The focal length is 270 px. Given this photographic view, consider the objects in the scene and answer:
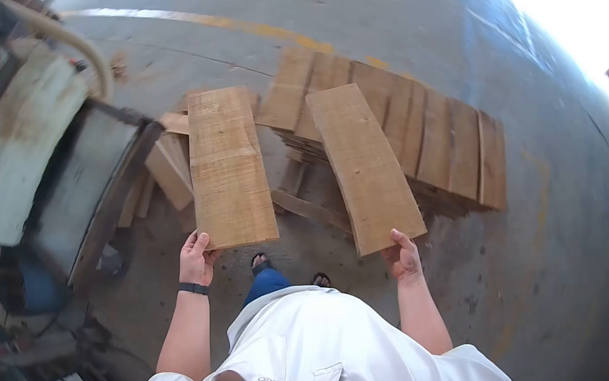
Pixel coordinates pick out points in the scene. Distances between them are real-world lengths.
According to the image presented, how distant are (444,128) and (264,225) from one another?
107.2cm

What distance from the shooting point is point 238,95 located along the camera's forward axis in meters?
0.788

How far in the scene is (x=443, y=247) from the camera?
5.229 feet

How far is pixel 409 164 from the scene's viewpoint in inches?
44.53

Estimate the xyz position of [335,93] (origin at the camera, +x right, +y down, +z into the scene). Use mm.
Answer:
(107, -306, 807)

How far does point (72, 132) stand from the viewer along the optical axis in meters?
0.713

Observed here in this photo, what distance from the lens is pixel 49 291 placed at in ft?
3.181

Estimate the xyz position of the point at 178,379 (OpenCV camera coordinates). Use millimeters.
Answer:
(-160, 266, 267)

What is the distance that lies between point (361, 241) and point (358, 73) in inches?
37.65

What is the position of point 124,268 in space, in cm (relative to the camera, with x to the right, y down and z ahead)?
(-112.2, 51.8, 135.8)

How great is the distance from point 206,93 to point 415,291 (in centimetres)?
82.7

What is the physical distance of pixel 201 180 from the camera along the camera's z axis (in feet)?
2.039

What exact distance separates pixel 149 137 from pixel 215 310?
113.9 centimetres

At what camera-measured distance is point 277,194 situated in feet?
4.744

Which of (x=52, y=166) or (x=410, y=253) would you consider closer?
(x=410, y=253)

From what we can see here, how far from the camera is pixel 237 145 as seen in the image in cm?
69.1

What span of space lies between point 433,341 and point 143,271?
1.545 m

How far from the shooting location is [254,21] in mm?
1900

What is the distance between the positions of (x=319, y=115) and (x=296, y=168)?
76.2cm
